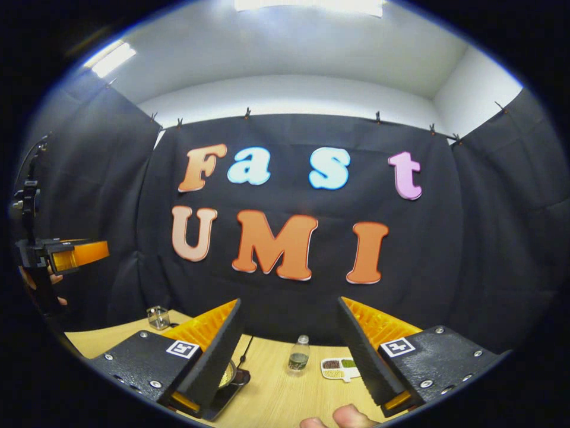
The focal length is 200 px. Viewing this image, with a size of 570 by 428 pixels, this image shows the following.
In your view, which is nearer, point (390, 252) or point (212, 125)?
point (390, 252)

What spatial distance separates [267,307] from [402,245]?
0.600 metres

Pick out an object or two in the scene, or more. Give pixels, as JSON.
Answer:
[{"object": "sectioned dish", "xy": [340, 368]}, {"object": "table", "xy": [276, 398]}, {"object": "bottle", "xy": [298, 355]}]

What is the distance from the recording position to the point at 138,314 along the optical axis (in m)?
0.738

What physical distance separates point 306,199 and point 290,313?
0.507 metres

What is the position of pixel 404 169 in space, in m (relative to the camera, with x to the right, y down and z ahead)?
(0.493, -0.221, 0.688)

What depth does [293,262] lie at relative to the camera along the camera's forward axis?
698 millimetres

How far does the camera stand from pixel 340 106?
0.854 metres

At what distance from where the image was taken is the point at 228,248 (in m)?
0.768

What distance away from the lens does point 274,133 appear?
812 mm

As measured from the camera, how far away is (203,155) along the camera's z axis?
0.861 meters

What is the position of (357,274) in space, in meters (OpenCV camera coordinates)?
(0.269, 0.247, 0.650)

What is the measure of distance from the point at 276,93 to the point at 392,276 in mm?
1170

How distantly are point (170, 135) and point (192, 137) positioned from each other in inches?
6.36

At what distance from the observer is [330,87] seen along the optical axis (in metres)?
0.885

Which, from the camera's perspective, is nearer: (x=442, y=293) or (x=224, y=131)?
(x=442, y=293)

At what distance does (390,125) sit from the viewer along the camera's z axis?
28.77 inches
